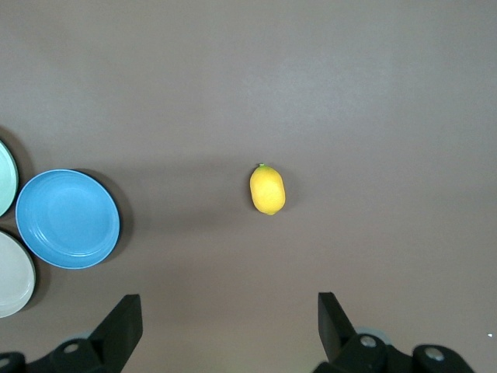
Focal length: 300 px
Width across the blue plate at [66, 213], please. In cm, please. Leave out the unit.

19.6

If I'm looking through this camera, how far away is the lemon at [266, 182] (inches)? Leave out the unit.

20.3

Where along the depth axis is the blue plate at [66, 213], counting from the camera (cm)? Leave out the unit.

58.4

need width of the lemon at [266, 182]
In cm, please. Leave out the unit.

5.8

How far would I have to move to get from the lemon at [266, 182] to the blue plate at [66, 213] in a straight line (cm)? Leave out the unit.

39.9

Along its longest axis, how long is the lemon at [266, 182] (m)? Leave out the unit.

0.093

